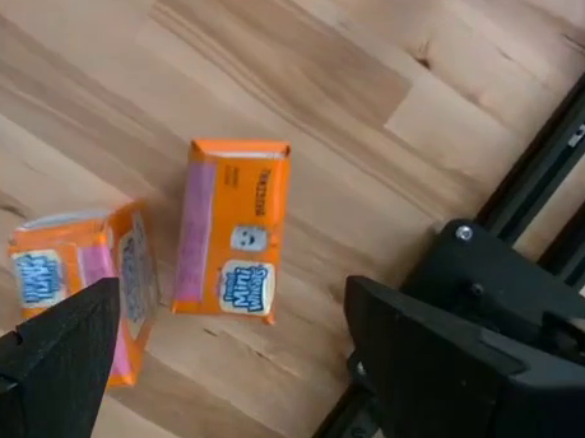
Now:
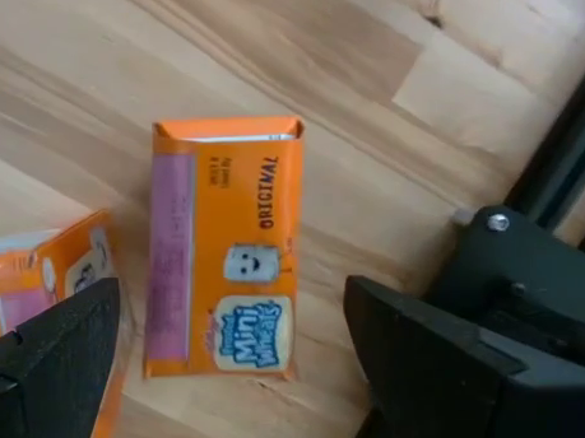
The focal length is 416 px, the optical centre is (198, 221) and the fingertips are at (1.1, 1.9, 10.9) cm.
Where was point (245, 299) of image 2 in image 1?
[243, 262]
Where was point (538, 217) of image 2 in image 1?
[499, 232]
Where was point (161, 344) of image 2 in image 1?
[184, 290]
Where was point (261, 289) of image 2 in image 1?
[254, 257]
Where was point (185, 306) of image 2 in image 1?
[202, 264]
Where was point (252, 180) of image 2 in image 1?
[253, 183]
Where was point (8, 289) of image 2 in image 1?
[86, 244]
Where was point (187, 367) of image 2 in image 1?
[200, 308]
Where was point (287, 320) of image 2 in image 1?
[271, 280]
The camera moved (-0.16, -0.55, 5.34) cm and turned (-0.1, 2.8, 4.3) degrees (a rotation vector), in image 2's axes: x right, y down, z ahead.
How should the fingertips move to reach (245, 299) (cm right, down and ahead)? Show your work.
Same point in image 1: (243, 262)
Lens distortion: small
Corrected for the turn = (243, 262) rotated by (0.1, -2.8, -4.3) degrees = (225, 258)
Parallax in y = 258 - 299 = -41 px
Pixels from centre = 258 - 221 = 37 px
Depth = (focal length * move down - pixels from centre * move ahead) / parallax = (416 * (-0.55) - 37 * 5.34) / (-41) = (-228.8 - 197.58) / (-41) = -426.38 / (-41) = 10.4 cm
Right of the camera = (x - centre x) * depth / focal length = (245 - 198) * 10.4 / 416 = 1.2 cm
Down from the camera = (y - centre y) * depth / focal length = (299 - 221) * 10.4 / 416 = 2.0 cm
Offset = (right, down, depth) - fingertips = (1.2, 2.0, 10.4) - (1.1, 1.9, 10.9) = (0.1, 0.1, -0.5) cm
Between the fingers? yes
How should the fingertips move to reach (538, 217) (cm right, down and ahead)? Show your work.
Same point in image 1: (499, 232)
Lens distortion: small
Corrected for the turn = (499, 232) rotated by (0.1, -2.8, -4.3) degrees = (469, 210)
Parallax in x = 469 - 538 = -69 px
Pixels from centre = 469 - 198 = 271 px
Depth = (focal length * move right - pixels from centre * move ahead) / parallax = (416 * (-0.16) - 271 * 5.34) / (-69) = (-66.56 - 1447.14) / (-69) = -1513.7 / (-69) = 21.9 cm
Right of the camera: about 18.1 cm
Down from the camera: about -0.2 cm
Offset = (right, down, depth) - fingertips = (18.1, -0.2, 21.9) - (1.1, 1.9, 10.9) = (17.0, -2.1, 11.0) cm
Between the fingers? no
